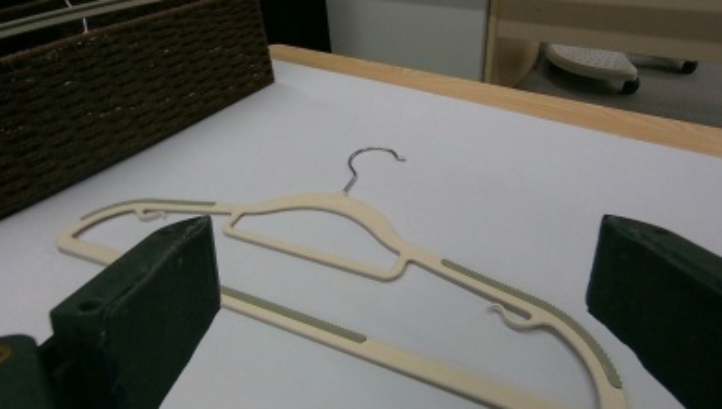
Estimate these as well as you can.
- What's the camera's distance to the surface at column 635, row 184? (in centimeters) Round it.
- 32cm
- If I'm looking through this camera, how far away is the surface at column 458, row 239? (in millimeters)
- 294mm
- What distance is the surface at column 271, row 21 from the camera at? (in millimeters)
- 1354mm
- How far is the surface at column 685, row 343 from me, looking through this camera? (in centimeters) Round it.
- 7cm
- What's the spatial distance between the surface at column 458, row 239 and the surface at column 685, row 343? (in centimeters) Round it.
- 23cm
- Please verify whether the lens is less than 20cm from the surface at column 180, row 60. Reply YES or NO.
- NO
